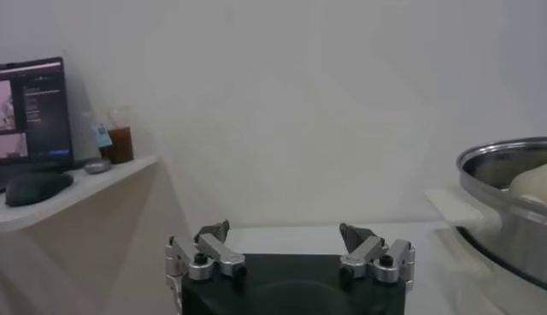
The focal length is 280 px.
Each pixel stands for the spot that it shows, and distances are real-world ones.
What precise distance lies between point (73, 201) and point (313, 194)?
1.555 feet

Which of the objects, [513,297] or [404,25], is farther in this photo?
[404,25]

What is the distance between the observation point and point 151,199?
74.6 centimetres

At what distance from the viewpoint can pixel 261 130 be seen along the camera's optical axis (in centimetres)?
64.9

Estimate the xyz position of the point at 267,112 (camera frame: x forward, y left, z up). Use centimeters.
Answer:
(63.7, 1.8, 10.4)

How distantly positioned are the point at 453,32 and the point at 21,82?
3.212ft

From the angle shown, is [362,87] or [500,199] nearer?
[500,199]

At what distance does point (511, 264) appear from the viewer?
258mm

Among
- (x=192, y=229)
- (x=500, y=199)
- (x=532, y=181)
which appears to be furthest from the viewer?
(x=192, y=229)

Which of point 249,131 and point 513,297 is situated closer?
point 513,297

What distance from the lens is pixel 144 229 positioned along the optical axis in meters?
0.774

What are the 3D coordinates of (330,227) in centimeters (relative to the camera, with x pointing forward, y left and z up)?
(64.6, -12.7, -15.7)

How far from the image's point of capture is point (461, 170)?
12.45 inches

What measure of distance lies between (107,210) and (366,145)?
2.332 ft

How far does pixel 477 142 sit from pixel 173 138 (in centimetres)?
68.3

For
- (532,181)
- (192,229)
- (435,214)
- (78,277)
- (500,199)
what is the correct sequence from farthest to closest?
(78,277)
(192,229)
(435,214)
(532,181)
(500,199)

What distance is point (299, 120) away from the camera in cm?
62.9

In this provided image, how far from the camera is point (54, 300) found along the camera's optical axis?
0.904m

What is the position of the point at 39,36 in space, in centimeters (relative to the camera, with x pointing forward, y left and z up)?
(68.6, 58.0, 30.1)

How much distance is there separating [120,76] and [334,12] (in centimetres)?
51.6

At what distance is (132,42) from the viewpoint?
0.651m

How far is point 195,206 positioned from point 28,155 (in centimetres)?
42.9

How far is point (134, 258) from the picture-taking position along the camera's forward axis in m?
0.804
